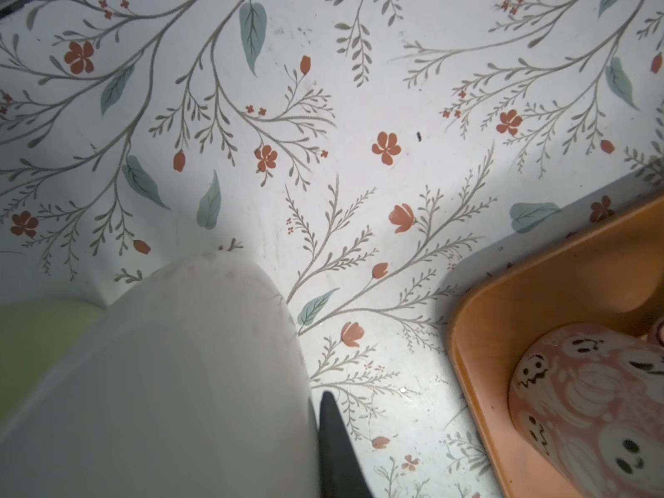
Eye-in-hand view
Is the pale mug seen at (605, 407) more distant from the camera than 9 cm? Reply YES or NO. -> YES
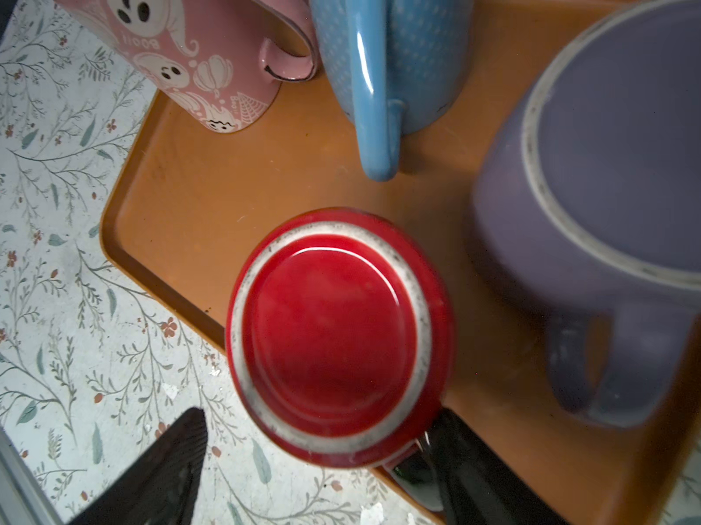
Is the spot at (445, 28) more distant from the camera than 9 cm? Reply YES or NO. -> YES
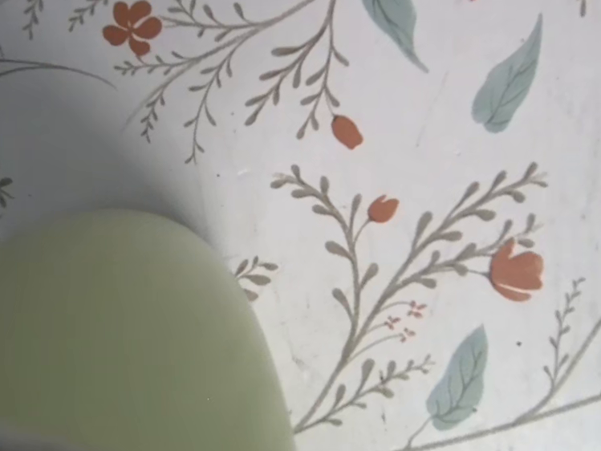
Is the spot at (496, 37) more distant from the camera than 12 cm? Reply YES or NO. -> YES
